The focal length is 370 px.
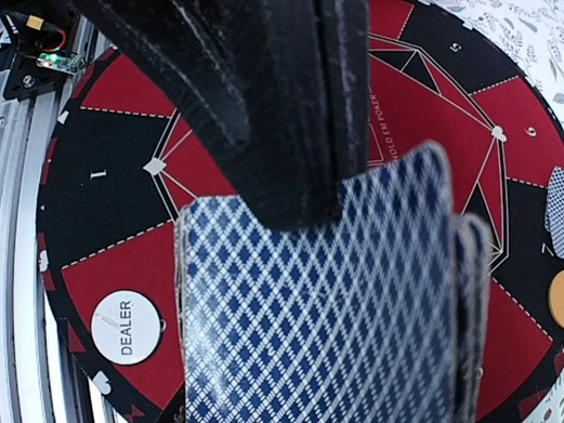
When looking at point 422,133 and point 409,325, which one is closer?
point 409,325

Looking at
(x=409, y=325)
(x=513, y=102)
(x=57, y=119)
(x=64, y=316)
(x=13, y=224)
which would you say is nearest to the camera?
(x=409, y=325)

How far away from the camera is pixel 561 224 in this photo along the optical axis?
24.9cm

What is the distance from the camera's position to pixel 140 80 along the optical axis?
0.949 ft

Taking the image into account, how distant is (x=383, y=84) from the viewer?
0.30 m

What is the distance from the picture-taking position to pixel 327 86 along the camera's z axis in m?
0.05

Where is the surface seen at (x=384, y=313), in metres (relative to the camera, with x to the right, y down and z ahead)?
(0.015, 0.015, 0.053)

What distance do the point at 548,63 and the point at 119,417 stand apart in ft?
1.78

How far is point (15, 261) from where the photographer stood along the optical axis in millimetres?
224

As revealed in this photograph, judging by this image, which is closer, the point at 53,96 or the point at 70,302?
the point at 70,302

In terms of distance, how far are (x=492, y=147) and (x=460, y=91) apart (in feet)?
0.21

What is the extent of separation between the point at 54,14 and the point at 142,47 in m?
0.35

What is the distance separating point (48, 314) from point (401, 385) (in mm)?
245

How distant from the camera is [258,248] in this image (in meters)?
0.06

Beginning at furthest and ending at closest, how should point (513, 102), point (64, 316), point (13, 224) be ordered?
1. point (513, 102)
2. point (13, 224)
3. point (64, 316)

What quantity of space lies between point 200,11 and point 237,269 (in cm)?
5.1

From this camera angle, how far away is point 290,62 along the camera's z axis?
0.04 meters

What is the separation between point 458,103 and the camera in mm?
295

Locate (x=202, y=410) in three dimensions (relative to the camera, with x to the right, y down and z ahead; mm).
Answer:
(-15, 38, 62)

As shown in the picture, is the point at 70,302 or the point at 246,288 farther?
the point at 70,302

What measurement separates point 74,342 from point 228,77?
0.723ft

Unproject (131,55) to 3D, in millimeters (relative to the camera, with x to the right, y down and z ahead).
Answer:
(-30, -31, 64)

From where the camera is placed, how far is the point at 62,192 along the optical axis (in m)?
0.24
